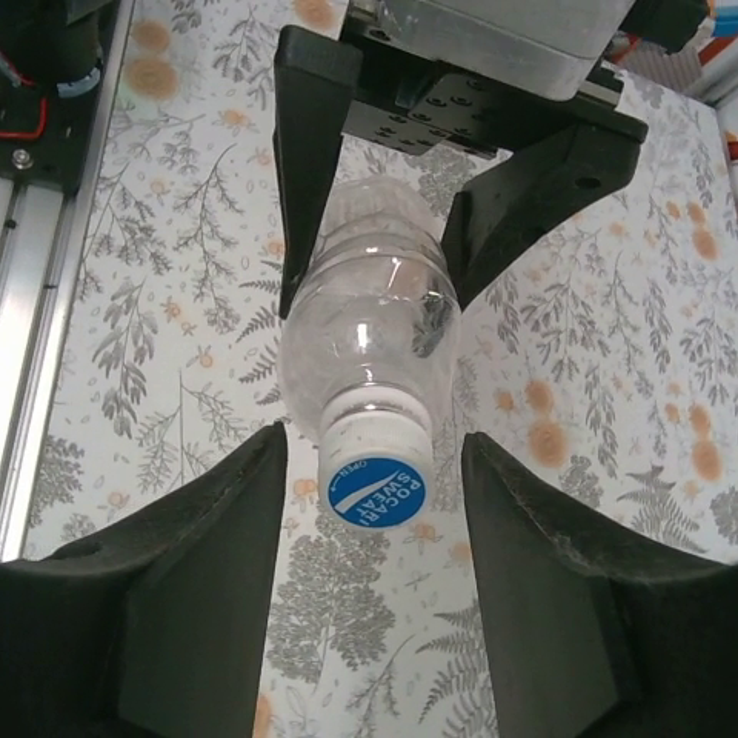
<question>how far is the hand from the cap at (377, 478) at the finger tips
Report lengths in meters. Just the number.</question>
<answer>0.009</answer>
